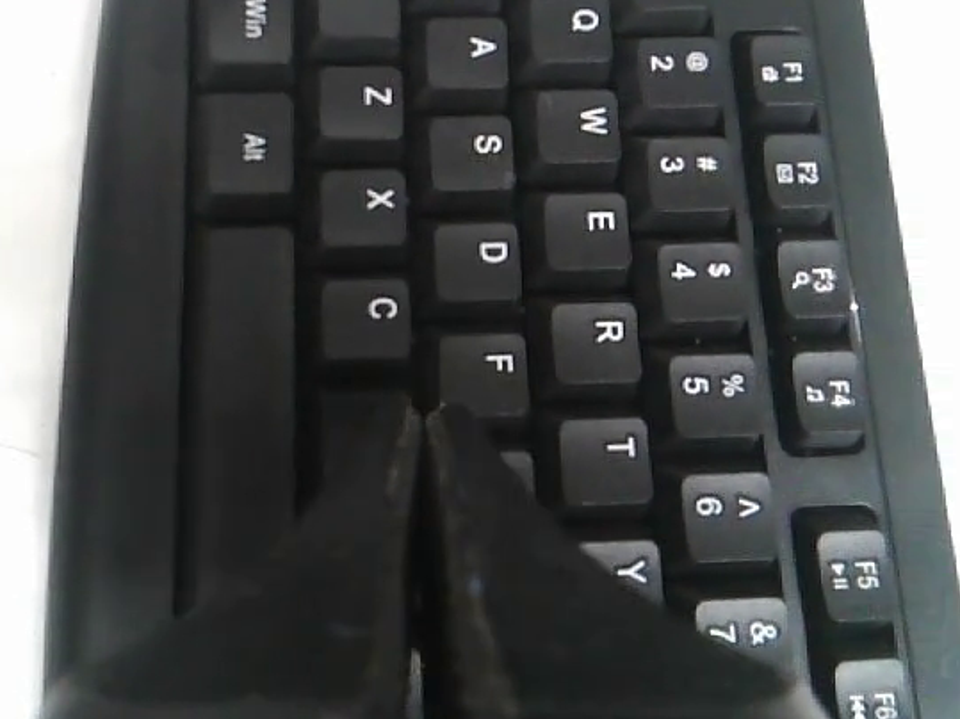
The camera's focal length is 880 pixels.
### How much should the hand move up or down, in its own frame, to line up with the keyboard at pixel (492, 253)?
Up by 25 millimetres.

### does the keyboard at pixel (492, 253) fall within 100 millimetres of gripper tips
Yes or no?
Yes.

